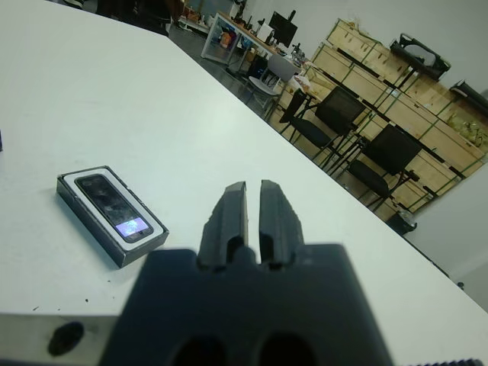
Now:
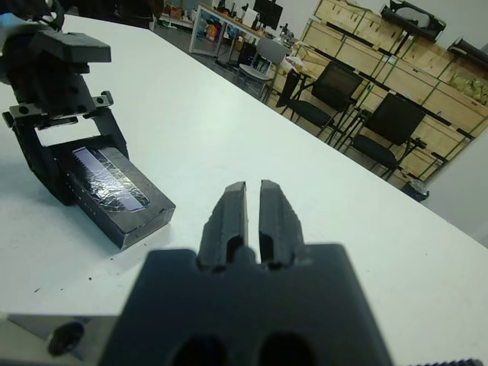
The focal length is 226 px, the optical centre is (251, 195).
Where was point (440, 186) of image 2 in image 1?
[428, 219]
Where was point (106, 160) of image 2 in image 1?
moved
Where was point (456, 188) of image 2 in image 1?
[443, 223]
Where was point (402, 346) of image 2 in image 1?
out of view
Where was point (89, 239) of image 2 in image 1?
[88, 258]
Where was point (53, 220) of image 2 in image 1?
[56, 235]
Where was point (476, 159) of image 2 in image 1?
[464, 198]
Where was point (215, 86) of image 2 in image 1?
[224, 104]
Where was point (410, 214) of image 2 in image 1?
[395, 253]
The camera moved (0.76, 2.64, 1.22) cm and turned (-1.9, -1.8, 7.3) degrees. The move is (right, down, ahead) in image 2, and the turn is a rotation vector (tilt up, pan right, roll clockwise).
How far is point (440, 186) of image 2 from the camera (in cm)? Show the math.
In image 1: (428, 219)
Lens distortion: small
Corrected for the turn = (428, 219) rotated by (1.9, 1.8, -7.3) degrees = (441, 188)
Parallax in y = 188 - 186 = 2 px, too small to triangulate
Depth by eye ≈ 225.6 cm
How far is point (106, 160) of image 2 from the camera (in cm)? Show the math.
In image 1: it moved, so can't triangulate
Depth by eye ≈ 21.5 cm
